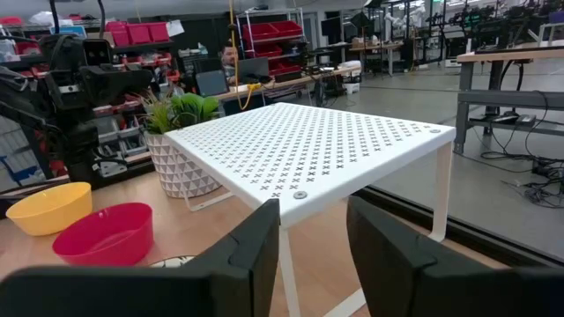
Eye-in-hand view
The lateral and vertical move bringing the gripper in line with the red bowl at pixel (x=122, y=227) is 0.254 m to the left and 0.188 m down.
The red bowl at pixel (x=122, y=227) sits 0.426 m from the camera.
